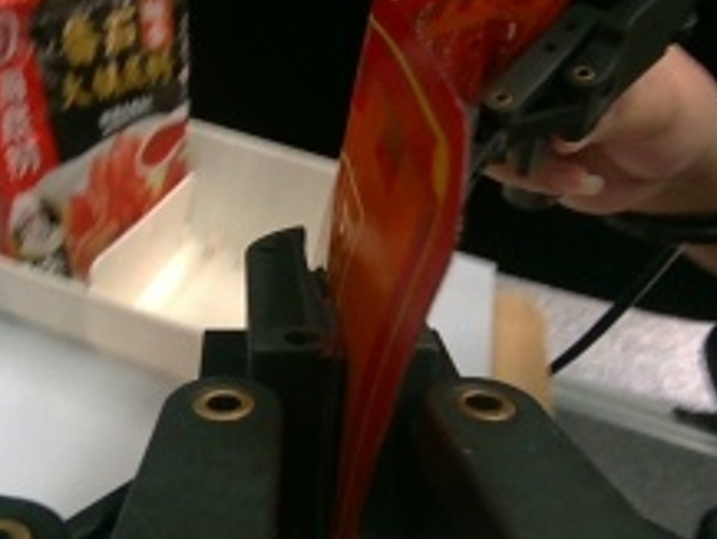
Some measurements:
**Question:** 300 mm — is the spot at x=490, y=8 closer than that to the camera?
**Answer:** yes

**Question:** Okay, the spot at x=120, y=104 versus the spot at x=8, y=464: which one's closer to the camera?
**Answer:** the spot at x=8, y=464

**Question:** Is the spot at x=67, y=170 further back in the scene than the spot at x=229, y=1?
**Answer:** no

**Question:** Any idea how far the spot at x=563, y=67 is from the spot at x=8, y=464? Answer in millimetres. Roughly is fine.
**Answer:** about 299 mm

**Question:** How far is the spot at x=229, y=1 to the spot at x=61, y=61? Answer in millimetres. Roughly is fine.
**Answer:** about 556 mm

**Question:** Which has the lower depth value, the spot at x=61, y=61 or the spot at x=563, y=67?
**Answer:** the spot at x=563, y=67

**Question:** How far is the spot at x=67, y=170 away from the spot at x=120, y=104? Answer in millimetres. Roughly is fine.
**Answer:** about 49 mm

